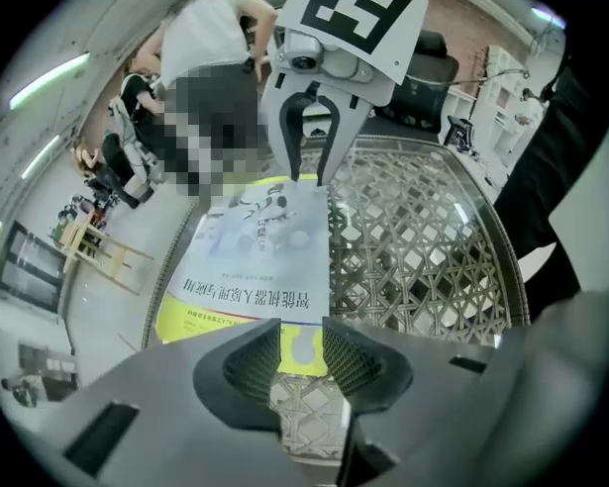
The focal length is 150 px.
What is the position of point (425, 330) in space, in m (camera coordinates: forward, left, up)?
(0.132, -0.140, -0.100)

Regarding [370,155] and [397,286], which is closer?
[397,286]

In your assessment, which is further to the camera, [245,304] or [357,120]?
[245,304]

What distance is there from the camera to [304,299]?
14.5 cm

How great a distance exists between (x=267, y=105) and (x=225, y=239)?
16.5 centimetres

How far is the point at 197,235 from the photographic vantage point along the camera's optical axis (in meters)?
0.197

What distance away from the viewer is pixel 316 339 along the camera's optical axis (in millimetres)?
125

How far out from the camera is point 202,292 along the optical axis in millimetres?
153

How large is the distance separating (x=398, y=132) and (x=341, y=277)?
1020mm

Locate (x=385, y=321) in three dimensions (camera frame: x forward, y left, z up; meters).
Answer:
(0.147, -0.092, -0.088)

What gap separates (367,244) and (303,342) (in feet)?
0.468

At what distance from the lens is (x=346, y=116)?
106 millimetres

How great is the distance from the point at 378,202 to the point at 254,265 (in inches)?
8.17

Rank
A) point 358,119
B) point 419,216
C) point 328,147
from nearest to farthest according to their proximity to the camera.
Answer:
point 358,119, point 328,147, point 419,216

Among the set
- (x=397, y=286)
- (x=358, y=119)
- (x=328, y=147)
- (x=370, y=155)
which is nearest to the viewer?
(x=358, y=119)

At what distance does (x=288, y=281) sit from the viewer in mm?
156

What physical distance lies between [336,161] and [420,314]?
196 mm

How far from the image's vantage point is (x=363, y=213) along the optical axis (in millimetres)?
218

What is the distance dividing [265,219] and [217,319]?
0.137 metres

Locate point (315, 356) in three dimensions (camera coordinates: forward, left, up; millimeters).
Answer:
(117, -10, -103)

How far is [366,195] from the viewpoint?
233 millimetres

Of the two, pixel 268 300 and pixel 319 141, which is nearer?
pixel 268 300

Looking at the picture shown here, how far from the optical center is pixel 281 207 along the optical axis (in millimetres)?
207
